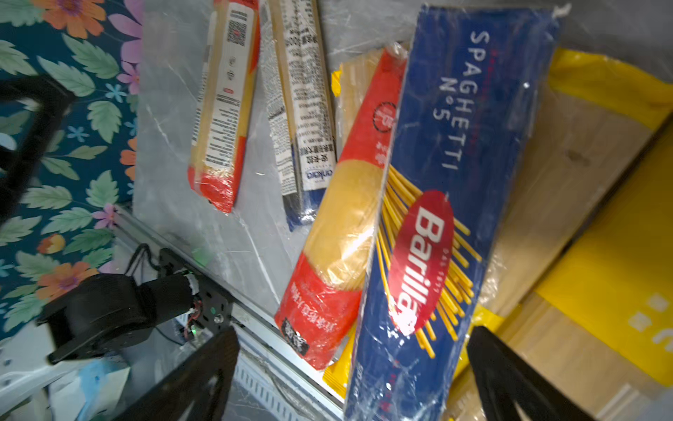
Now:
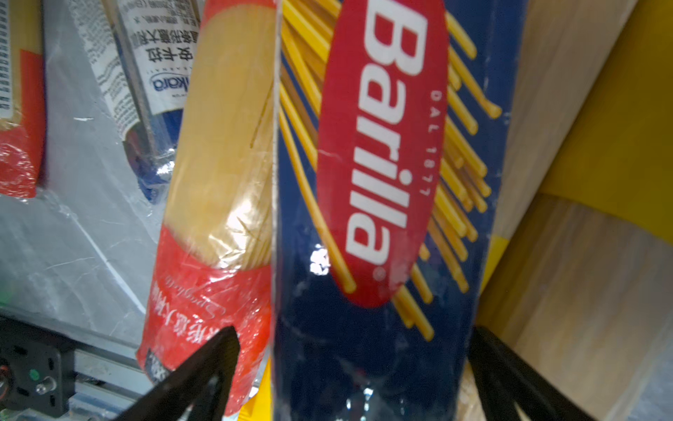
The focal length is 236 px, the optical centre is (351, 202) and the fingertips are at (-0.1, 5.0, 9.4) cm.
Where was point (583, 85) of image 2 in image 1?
[560, 237]
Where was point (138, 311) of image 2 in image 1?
[270, 290]
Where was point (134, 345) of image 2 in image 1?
[265, 309]
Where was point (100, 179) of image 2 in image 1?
[263, 208]
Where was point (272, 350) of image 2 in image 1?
[357, 338]
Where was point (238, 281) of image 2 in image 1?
[338, 296]
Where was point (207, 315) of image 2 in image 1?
[319, 309]
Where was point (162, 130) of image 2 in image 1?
[307, 199]
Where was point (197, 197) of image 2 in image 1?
[324, 247]
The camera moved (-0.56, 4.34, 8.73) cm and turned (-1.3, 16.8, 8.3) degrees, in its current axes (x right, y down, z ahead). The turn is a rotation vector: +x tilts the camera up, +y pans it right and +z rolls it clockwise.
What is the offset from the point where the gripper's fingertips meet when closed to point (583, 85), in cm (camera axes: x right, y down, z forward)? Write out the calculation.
In image 1: (560, 237)
Lens distortion: small
With the camera's turn undone = (560, 237) rotated by (1.3, -16.8, -8.3) degrees = (461, 205)
Parallax in x = 461 - 583 = -122 px
Pixels from centre = 461 - 351 = 110 px
Depth = (focal length * move right - pixels from centre * move ahead) / parallax = (236 * (-0.56) - 110 * 8.73) / (-122) = (-132.16 - 960.3) / (-122) = -1092.46 / (-122) = 9.0 cm
Right of the camera ~ 8.9 cm
Down from the camera ~ -4.2 cm
Offset = (right, down, depth) - fingertips = (8.9, -4.2, 9.0) - (-0.1, 5.0, 9.4) = (9.0, -9.2, -0.4) cm
Between the fingers? no
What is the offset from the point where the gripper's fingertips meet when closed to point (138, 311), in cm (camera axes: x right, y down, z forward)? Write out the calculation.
In image 1: (270, 290)
Lens distortion: small
With the camera's turn undone = (270, 290) rotated by (1.3, -16.8, -8.3) degrees = (199, 315)
Parallax in x = 199 - 138 = 61 px
Pixels from centre = 199 - 351 = -152 px
Depth = (focal length * move right - pixels from centre * move ahead) / parallax = (236 * (-0.56) - (-152) * 8.73) / 61 = (-132.16 - (-1326.96)) / 61 = 1194.8 / 61 = 19.6 cm
Right of the camera ~ -17.9 cm
Down from the camera ~ 8.5 cm
Offset = (right, down, depth) - fingertips = (-17.9, 8.5, 19.6) - (-0.1, 5.0, 9.4) = (-17.8, 3.5, 10.2) cm
Between the fingers? no
